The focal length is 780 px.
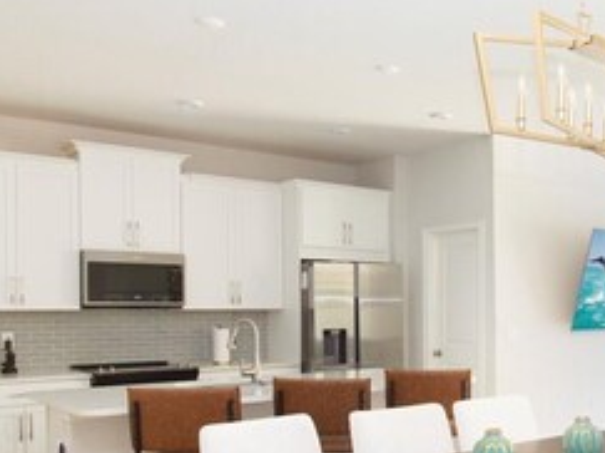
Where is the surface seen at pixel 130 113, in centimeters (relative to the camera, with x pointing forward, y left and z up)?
(595, 113, 75)

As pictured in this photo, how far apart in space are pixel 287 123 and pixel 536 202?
2.03 meters

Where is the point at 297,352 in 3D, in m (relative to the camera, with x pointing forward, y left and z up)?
(6.44, 0.02, -1.04)

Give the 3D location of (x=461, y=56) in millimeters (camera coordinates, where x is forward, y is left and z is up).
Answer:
(4288, -879, 918)

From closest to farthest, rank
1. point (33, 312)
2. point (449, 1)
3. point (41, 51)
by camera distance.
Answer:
point (449, 1) < point (41, 51) < point (33, 312)

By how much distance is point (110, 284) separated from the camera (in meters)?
6.01

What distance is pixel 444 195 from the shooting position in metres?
6.44

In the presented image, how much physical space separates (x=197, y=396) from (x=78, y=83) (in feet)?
7.99

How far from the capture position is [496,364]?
19.0 ft

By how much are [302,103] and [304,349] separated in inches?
77.0

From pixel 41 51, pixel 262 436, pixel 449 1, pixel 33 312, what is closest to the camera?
pixel 262 436

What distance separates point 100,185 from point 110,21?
213cm

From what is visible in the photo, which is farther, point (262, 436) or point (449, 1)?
point (449, 1)

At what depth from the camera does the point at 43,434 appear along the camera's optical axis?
5.64 meters

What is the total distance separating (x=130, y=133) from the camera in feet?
21.5

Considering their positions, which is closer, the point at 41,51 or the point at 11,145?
the point at 41,51

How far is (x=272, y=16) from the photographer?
12.9 feet

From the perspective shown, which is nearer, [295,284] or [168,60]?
[168,60]

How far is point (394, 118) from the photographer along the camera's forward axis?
5636 mm

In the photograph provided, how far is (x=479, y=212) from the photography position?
6024mm

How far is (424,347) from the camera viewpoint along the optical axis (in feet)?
21.1

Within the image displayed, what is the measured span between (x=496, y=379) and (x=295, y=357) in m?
1.69

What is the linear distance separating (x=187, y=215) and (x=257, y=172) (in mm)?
898
